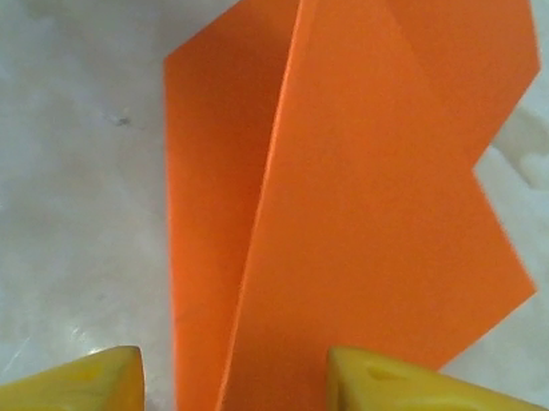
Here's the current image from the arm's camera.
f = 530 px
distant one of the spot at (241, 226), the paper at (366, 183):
the spot at (241, 226)
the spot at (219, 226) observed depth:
6in
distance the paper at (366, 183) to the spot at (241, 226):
2in
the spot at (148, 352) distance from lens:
5in
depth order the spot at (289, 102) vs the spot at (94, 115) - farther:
the spot at (94, 115)
